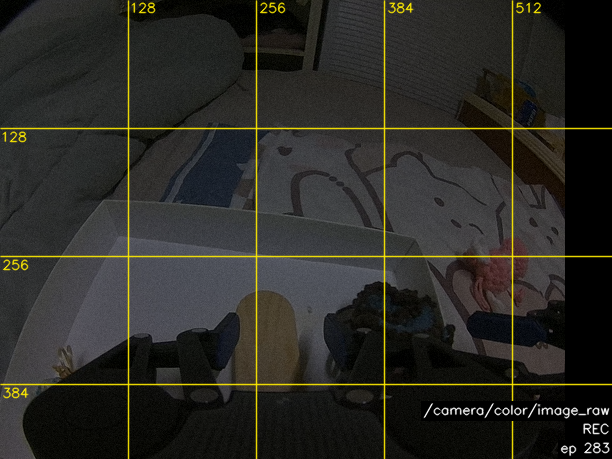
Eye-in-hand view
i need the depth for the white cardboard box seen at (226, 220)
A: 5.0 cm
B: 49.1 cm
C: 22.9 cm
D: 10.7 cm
C
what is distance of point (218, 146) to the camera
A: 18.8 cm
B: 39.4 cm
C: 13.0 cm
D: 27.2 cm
B
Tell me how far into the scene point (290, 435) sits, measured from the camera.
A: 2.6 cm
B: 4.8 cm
B
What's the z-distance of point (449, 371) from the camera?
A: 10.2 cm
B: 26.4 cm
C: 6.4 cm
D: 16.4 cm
C
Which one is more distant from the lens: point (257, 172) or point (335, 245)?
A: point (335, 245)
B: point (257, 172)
B
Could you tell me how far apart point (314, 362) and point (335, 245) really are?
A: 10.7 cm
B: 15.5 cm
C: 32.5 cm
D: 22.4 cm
A
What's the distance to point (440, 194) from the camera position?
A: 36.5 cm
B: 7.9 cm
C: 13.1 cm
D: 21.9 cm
A
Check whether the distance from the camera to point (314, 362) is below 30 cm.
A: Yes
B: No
A
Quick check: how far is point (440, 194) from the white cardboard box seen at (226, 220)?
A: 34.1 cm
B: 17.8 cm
A
